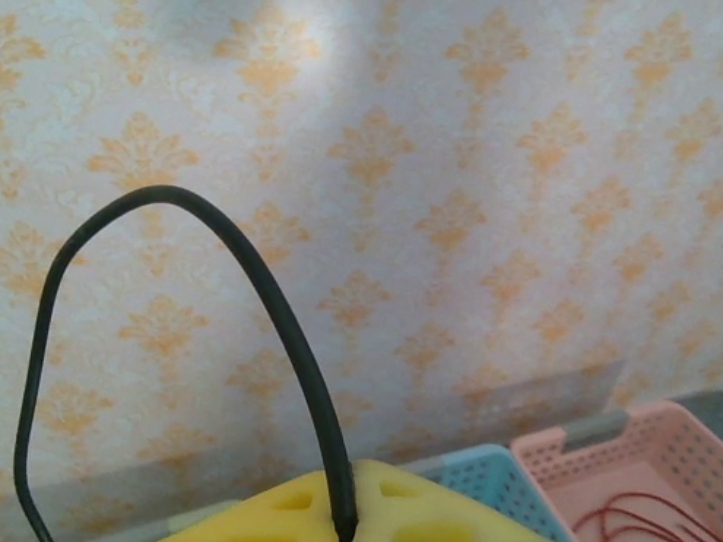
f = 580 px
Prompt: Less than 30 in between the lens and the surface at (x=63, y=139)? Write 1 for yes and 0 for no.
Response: 1

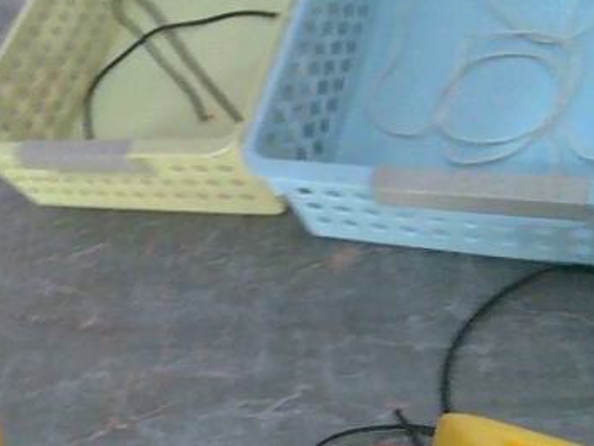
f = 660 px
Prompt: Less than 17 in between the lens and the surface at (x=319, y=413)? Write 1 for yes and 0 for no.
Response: 1

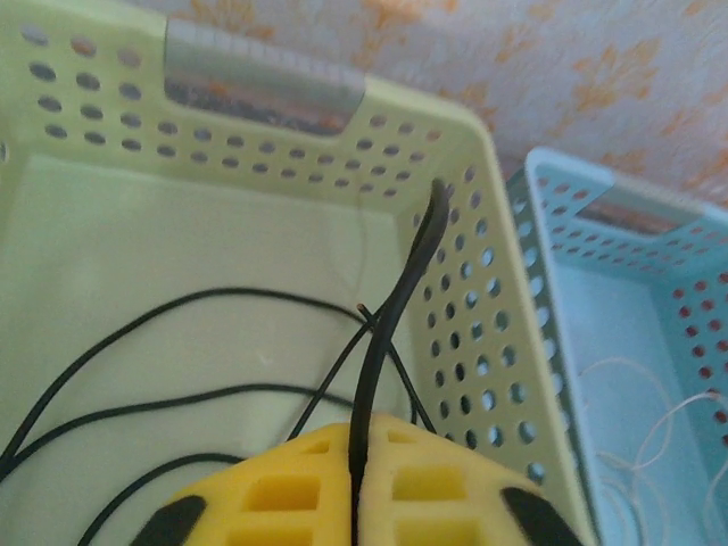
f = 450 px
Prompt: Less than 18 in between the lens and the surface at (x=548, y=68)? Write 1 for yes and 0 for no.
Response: 1

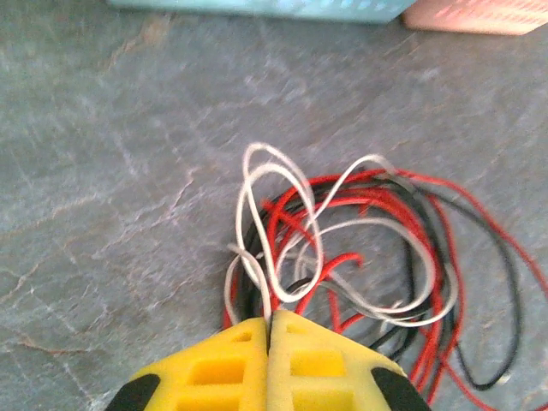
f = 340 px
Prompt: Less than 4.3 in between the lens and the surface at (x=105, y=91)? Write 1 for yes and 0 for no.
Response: 0

